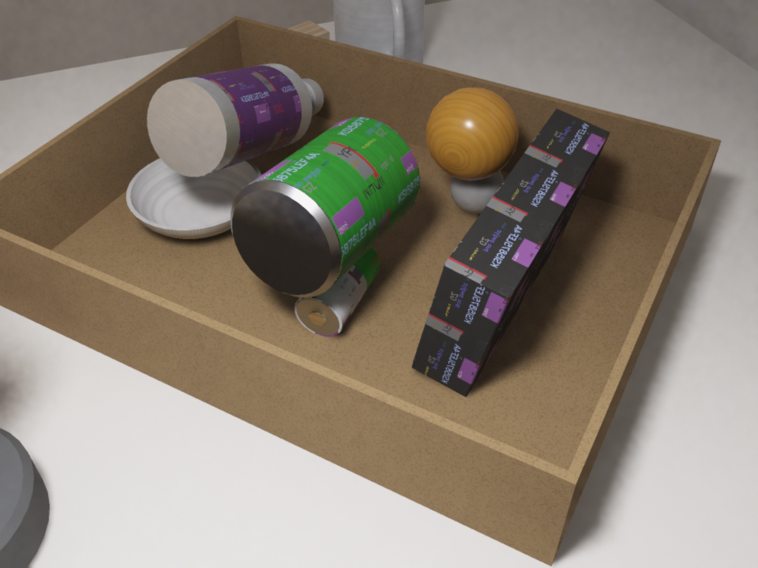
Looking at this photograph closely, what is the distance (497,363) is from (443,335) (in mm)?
62

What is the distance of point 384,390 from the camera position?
47.5 centimetres

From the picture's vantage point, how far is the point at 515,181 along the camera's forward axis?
0.461 meters

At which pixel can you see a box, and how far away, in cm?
[506,252], 42.2 cm

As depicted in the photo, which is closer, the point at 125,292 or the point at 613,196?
the point at 125,292

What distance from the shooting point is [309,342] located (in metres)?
0.503

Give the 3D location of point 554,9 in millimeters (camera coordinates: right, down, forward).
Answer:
(186, -291, 845)

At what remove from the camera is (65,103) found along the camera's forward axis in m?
0.718

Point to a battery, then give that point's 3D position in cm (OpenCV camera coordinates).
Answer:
(338, 298), at (-2.5, 0.9, 49.0)

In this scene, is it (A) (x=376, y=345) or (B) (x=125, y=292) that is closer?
(B) (x=125, y=292)

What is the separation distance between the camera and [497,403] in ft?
1.534

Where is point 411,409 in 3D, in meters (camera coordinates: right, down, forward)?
(0.015, 0.059, 0.376)

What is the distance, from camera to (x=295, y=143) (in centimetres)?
66.3

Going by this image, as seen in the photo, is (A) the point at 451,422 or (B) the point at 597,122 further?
(B) the point at 597,122

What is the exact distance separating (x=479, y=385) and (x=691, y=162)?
224mm

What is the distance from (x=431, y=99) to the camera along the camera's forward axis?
624 mm

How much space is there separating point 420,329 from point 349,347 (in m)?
0.048

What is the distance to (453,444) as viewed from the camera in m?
0.373

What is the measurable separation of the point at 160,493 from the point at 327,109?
1.222 ft
